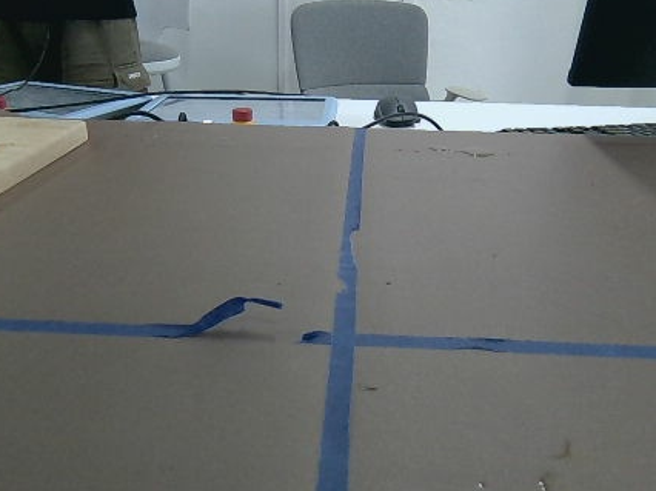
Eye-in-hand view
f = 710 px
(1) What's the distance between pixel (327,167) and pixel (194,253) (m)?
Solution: Approximately 0.193 m.
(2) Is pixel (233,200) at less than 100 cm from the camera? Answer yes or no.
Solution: yes
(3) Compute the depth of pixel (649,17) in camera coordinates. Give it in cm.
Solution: About 69.4 cm from the camera.
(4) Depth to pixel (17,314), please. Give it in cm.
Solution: The camera is 32.3 cm from pixel (17,314).
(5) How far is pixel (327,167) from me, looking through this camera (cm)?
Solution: Around 55.9 cm.
